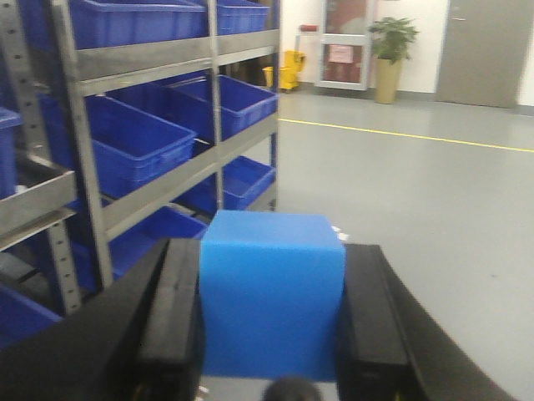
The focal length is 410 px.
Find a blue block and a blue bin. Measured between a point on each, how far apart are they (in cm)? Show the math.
Blue block: at (273, 266), depth ≈ 9.5 cm
Blue bin: at (22, 317), depth ≈ 106.5 cm
Difference in the image plane ≈ 68.6 cm
Depth difference = 106.5 - 9.5 = 97.0 cm
Straight-line distance = sqrt(difference in the image plane^2 + depth difference^2) = sqrt(68.6^2 + 97.0^2) = 118.8 cm
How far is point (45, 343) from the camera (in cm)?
6.8
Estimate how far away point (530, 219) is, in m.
2.523
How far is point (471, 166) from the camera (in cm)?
344.0
